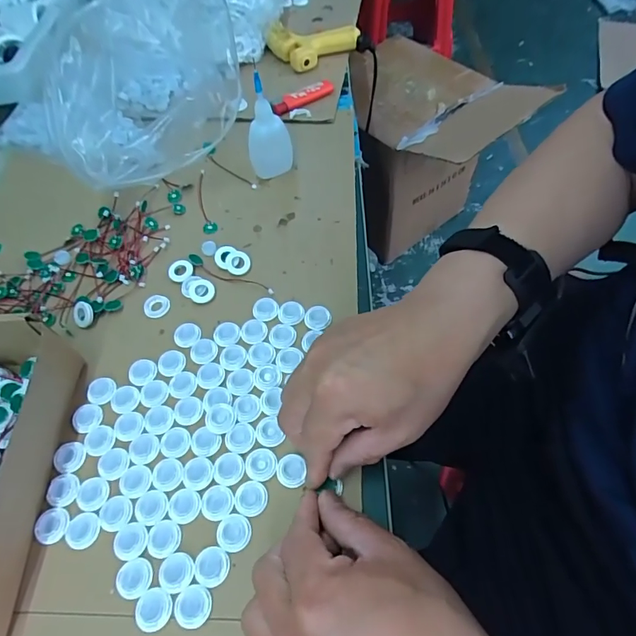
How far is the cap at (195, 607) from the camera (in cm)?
27.1
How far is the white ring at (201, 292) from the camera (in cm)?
39.8
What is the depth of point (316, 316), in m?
0.373
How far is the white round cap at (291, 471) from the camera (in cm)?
31.1
